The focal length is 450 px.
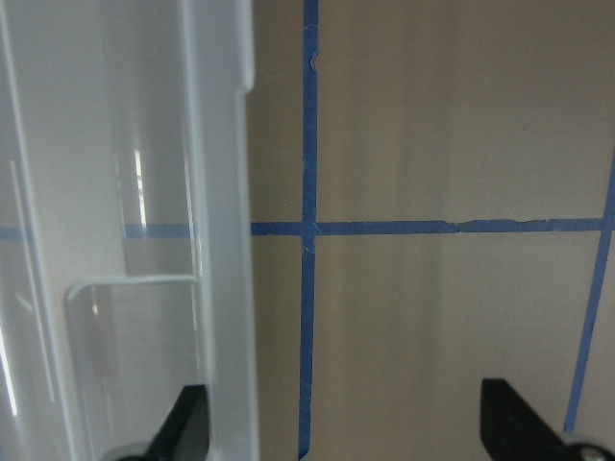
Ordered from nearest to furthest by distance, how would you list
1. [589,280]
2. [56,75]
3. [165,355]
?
[56,75], [165,355], [589,280]

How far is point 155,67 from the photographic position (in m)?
0.288

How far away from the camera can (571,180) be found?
34.3 cm

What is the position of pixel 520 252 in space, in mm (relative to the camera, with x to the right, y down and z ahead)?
(167, 17, 353)

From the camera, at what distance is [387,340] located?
14.17 inches

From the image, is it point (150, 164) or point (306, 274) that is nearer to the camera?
point (150, 164)

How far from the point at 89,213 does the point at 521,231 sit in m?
0.319

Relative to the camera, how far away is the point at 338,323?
1.151 ft

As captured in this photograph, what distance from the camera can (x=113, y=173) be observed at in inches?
11.89

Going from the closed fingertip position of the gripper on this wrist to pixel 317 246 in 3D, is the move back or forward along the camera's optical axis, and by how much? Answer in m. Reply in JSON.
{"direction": "forward", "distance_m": 0.172}

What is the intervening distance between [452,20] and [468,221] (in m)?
0.143

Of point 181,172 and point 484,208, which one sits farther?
point 484,208

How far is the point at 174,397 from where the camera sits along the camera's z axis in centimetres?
34.6

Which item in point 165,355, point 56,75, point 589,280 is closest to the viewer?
point 56,75

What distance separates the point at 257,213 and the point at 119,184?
9.5cm

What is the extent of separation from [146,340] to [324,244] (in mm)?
151

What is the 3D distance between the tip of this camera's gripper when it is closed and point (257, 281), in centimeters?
18.2

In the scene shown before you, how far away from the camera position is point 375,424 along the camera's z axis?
0.379 meters

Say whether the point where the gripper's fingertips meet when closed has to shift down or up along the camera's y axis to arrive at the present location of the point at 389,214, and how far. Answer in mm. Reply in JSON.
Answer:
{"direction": "up", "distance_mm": 69}

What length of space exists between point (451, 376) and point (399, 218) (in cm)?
14.8

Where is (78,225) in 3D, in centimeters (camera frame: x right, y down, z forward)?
(-15.9, -0.4, 30.8)

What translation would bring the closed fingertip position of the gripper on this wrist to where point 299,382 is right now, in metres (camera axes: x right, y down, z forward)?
(-0.020, 0.065, 0.200)

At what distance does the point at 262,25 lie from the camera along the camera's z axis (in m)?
0.289

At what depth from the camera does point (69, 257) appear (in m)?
0.313

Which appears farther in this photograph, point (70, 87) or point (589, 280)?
point (589, 280)

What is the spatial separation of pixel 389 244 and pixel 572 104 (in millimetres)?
168

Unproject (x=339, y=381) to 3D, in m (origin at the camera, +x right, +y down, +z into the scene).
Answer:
(0.025, 0.123, 0.365)
